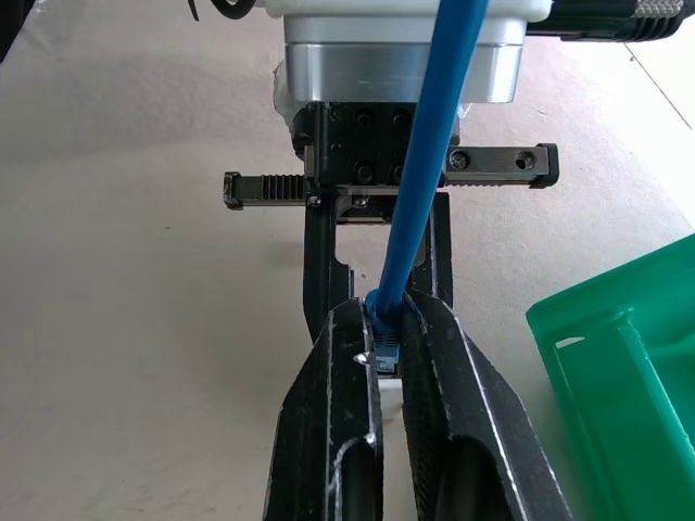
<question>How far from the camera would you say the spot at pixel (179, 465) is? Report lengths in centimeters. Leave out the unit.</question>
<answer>13.6</answer>
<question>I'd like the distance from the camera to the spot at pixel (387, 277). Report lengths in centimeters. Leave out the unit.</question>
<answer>8.3</answer>
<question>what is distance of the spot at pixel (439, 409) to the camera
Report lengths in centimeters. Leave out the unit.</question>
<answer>6.1</answer>
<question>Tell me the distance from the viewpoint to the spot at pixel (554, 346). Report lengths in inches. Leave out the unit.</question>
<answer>5.4</answer>
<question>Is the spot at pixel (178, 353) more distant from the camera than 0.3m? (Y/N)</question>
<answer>N</answer>
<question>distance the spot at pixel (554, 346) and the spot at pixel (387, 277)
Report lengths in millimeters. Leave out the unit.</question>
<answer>85</answer>
